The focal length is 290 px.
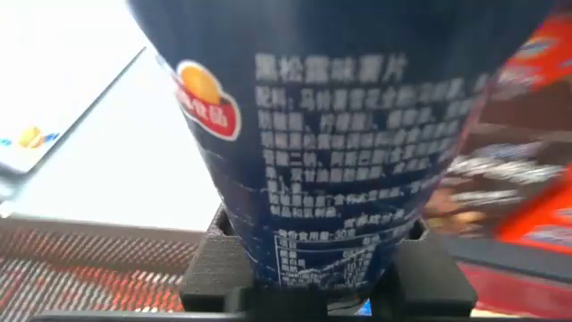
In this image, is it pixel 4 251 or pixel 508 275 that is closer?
pixel 508 275

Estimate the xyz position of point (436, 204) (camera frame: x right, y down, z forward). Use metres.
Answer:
(0.122, 0.033, 0.240)

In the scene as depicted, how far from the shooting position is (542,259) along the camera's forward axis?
0.854ft

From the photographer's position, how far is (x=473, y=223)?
0.25 m

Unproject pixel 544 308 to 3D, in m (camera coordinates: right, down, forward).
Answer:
(0.227, 0.128, 0.260)

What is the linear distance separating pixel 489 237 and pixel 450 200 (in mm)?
77

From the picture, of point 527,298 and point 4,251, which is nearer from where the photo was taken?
point 527,298

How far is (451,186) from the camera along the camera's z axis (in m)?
0.22

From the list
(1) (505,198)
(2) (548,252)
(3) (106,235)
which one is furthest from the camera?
(3) (106,235)

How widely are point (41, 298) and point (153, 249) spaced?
0.548 ft

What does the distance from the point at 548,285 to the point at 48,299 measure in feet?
1.82

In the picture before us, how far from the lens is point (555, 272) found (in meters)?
0.25

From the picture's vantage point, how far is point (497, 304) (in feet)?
0.88

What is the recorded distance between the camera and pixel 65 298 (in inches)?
14.87

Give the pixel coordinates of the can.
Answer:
[339, 152]

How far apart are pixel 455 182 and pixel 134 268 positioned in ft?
1.29

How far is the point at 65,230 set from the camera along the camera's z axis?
1.172 ft

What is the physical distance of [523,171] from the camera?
19.5 cm
